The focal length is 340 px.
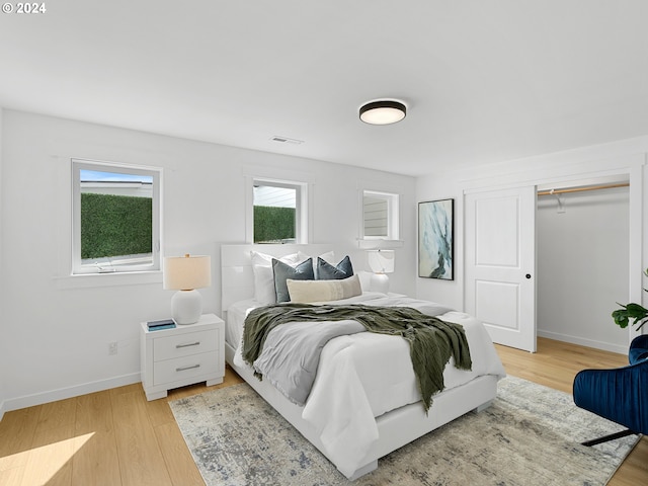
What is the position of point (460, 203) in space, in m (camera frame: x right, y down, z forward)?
(1.99, -0.58, 5.00)

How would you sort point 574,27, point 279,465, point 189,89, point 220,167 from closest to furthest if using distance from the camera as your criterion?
point 574,27 → point 279,465 → point 189,89 → point 220,167

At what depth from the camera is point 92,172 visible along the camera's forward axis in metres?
3.21

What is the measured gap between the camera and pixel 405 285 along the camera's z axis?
18.1ft

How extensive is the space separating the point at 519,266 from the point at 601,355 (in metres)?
1.35

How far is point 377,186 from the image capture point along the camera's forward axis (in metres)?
5.18

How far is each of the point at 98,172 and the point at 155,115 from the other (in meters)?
0.86

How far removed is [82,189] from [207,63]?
1.94 m

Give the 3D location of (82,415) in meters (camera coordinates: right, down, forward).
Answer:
(-1.89, 1.35, 2.68)

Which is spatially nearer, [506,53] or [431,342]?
[506,53]

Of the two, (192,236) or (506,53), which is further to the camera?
(192,236)

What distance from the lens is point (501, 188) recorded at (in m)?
4.54

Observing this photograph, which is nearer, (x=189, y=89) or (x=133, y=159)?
(x=189, y=89)

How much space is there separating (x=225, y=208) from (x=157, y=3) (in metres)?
2.39

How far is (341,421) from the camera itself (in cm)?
187

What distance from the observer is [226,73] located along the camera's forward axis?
2.22 meters

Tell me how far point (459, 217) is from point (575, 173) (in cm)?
148

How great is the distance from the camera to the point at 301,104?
2.71 m

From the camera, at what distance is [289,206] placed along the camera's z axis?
14.7 ft

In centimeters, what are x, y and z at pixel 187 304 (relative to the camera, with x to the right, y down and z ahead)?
(-124, 56, 311)

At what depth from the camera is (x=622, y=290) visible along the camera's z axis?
13.6 ft

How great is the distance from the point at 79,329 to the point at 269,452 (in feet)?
6.86

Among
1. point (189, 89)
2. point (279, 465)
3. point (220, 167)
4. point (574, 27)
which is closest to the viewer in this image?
point (574, 27)
